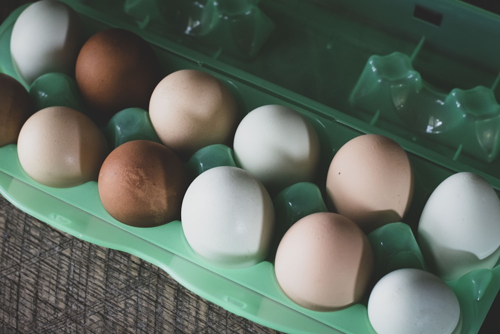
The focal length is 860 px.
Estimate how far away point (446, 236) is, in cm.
40.8
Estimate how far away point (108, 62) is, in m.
0.46
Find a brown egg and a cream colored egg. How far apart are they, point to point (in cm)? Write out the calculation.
Brown egg: pixel (324, 262), depth ≈ 38.8 cm
Cream colored egg: pixel (228, 217), depth ≈ 40.1 cm
Offset across the image ≈ 4.8 cm
Depth offset = 40.1 - 38.8 = 1.3 cm
Total distance = √(offset across the image² + depth offset²) = √(4.8² + 1.3²) = 5.0 cm
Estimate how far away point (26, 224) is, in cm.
47.9
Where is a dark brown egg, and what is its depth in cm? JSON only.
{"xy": [116, 72], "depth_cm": 45.7}
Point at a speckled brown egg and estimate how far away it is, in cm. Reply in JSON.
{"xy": [371, 181], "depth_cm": 41.4}
